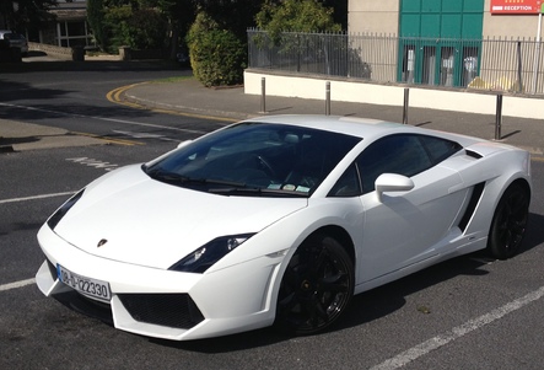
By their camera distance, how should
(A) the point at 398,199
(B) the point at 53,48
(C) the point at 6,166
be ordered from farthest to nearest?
(B) the point at 53,48 > (C) the point at 6,166 > (A) the point at 398,199

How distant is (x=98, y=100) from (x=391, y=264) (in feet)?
63.7

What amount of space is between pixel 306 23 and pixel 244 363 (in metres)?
20.1

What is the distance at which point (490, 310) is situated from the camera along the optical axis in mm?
5496

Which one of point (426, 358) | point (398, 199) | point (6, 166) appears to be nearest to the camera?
point (426, 358)

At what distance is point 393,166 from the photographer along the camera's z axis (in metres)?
5.77

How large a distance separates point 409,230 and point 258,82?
18.8 m

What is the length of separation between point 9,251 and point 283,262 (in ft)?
10.7

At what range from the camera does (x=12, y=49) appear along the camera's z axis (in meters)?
40.6

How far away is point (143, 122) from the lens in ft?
58.5

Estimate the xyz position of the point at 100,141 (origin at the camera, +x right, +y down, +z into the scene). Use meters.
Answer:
(-3.12, -0.78, 13.88)

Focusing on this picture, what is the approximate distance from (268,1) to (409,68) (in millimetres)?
6690

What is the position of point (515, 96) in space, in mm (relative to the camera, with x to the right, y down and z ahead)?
(5864, -2133, 17975)

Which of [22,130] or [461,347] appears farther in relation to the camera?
[22,130]

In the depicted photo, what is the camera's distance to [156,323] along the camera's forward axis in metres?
4.45

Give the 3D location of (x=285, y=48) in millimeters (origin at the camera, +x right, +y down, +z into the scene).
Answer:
(424, -4251, 23519)

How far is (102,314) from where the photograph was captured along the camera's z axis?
4.65 m

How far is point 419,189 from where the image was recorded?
5.74m

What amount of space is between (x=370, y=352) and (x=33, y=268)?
305 cm

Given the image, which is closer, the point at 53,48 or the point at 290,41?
the point at 290,41

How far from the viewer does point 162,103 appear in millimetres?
21757

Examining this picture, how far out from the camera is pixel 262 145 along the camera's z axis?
18.9 ft
